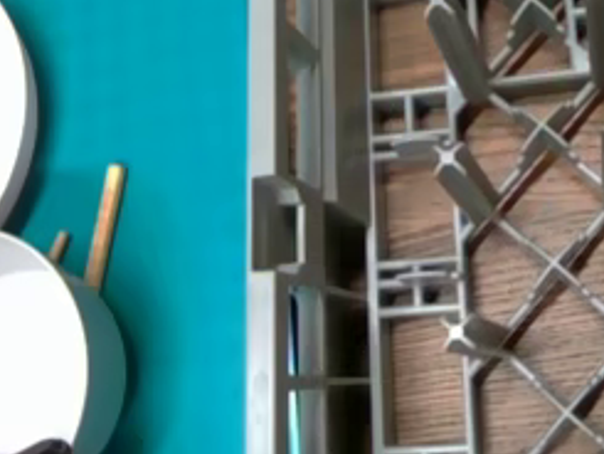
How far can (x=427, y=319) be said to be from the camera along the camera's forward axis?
321 mm

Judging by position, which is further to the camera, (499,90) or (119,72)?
(119,72)

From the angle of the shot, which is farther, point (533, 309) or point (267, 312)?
point (533, 309)

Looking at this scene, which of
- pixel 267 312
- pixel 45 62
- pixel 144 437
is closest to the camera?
pixel 267 312

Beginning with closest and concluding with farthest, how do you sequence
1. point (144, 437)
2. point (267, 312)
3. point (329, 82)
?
point (267, 312) < point (329, 82) < point (144, 437)

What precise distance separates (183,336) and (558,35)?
0.676 feet

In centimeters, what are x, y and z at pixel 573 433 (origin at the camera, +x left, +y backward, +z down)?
(-10.2, -29.2, 7.8)

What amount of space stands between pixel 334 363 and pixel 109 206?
0.150m

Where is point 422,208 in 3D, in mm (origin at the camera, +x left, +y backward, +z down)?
(-51, -331, -8)

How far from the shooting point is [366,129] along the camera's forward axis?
0.330 meters

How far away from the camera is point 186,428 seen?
357mm

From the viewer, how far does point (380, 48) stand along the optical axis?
1.167ft

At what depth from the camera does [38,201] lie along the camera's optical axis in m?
0.406

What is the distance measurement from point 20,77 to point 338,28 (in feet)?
0.533

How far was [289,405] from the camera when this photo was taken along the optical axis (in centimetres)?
24.7

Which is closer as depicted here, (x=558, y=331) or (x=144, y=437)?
(x=558, y=331)

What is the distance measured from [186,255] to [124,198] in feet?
0.139

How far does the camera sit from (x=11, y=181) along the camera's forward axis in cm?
39.2

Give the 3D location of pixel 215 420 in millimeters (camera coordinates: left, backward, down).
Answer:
(34, -352, 81)

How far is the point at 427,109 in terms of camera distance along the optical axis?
1.117ft

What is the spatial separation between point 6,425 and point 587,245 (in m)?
0.259

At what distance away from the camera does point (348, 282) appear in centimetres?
31.7

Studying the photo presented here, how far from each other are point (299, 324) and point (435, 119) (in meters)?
0.123
